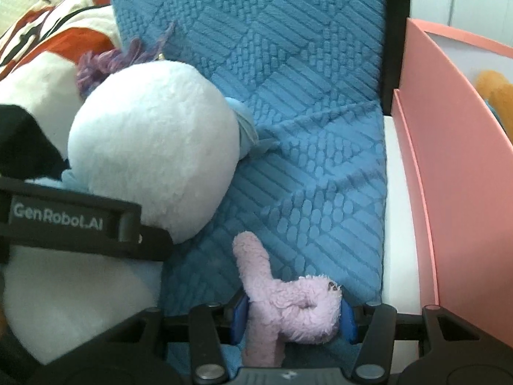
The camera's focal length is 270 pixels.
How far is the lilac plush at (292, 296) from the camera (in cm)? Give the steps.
Actual span ≈ 4.3 cm
Edge pixels: (249, 300), (342, 292)
Span in the image = sqrt((342 - 249)^2 + (300 - 292)^2) = 93 px
Depth = focal length * actual span / span in the image = 270 * 4.3 / 93 = 12.5 cm
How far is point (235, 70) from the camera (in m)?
0.279
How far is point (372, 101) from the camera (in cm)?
26.8
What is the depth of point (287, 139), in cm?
25.3
